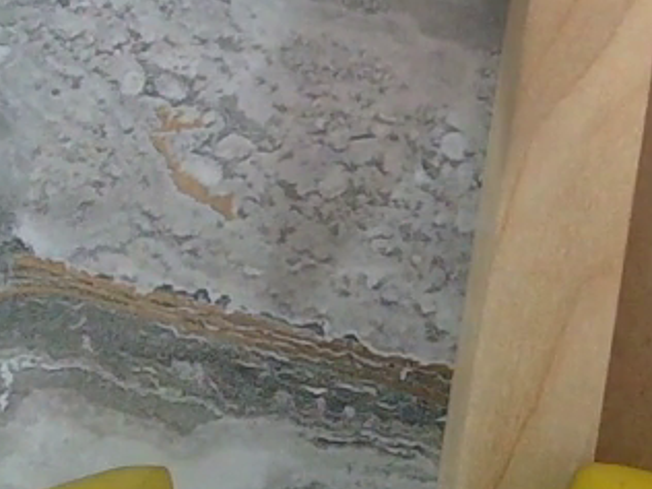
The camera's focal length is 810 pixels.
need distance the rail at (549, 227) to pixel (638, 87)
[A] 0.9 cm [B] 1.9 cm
B
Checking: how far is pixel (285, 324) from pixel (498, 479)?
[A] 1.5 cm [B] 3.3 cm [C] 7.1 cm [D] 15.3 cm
B
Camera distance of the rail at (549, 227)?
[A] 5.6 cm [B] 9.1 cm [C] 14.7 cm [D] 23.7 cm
B
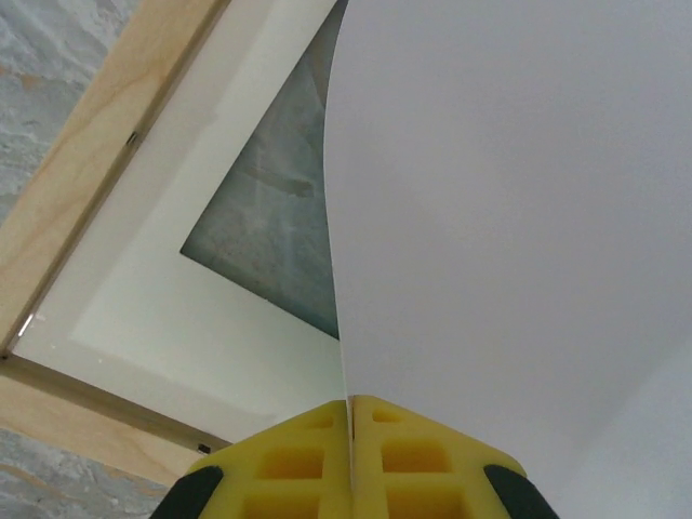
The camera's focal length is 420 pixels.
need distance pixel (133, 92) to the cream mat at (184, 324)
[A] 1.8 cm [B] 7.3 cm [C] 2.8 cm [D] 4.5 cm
B
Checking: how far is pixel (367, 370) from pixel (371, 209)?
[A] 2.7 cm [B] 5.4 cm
B
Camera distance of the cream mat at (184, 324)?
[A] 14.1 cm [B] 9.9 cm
A
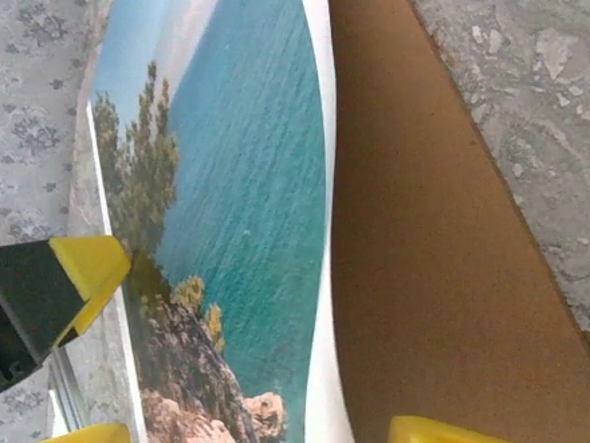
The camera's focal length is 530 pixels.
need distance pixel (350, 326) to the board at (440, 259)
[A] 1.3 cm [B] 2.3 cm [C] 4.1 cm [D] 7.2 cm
C
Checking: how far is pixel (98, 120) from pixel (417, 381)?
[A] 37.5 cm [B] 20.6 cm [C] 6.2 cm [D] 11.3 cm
A
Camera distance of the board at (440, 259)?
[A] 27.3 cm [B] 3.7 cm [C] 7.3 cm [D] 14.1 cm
D
